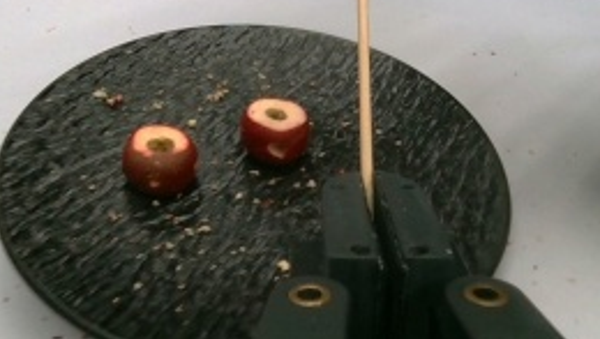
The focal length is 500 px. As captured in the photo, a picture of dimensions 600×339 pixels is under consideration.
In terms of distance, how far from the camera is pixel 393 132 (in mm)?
249

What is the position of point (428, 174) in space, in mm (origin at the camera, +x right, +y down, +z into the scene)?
(58, 2, 226)

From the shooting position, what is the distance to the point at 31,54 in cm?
28.8

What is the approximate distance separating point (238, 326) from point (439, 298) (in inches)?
3.87

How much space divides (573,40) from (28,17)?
0.382 meters

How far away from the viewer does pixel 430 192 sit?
21.7 centimetres

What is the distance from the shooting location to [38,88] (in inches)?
10.45

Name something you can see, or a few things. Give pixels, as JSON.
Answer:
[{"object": "skewer", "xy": [363, 38]}]

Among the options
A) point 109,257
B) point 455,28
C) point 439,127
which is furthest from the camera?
point 455,28

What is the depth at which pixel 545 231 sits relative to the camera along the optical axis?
225 millimetres

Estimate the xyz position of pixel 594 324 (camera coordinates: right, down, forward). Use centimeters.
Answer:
(11.5, 6.1, 18.9)

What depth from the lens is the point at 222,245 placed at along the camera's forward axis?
189 mm

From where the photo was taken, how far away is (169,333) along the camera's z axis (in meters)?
0.150

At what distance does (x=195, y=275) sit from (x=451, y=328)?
12.3 cm

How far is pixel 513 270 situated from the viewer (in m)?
0.206

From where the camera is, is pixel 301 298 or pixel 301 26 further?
pixel 301 26

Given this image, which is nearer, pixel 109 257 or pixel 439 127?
pixel 109 257
